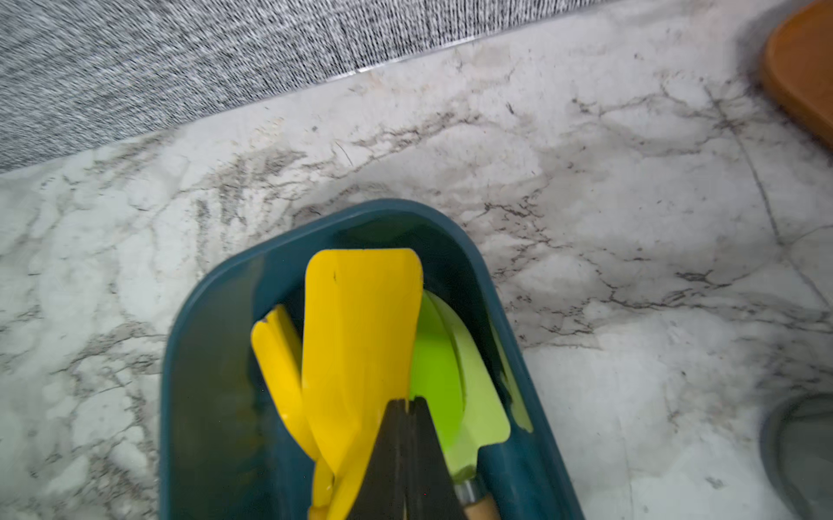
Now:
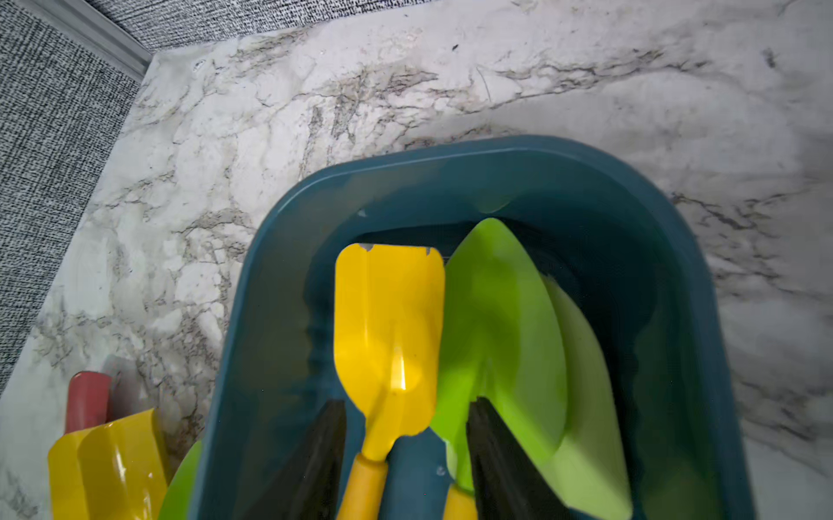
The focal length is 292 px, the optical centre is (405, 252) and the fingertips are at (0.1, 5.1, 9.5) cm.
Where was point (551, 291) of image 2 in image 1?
[435, 303]
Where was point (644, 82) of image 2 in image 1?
[449, 134]
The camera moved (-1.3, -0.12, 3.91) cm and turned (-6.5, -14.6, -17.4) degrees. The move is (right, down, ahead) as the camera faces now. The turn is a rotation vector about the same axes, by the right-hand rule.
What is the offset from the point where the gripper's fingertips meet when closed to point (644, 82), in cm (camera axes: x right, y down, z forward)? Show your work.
In image 1: (449, 134)
Lens distortion: small
Corrected for the turn = (449, 134) rotated by (6.5, 14.6, 17.4) degrees = (579, 114)
Shift in x = 579 - 644 = -65 px
Pixels from centre = 579 - 405 = 174 px
Depth = (focal length × move right - pixels from centre × move ahead) / shift = (292 × (-1.3) - 174 × 3.91) / (-65) = (-379.6 - 680.34) / (-65) = -1059.94 / (-65) = 16.3 cm
Right of the camera ≈ 13.4 cm
Down from the camera ≈ -8.9 cm
From the fingertips = (right, down, depth) - fingertips = (13.4, -8.9, 16.3) - (0.1, 5.1, 9.5) = (13.3, -14.0, 6.8) cm
Between the fingers? no
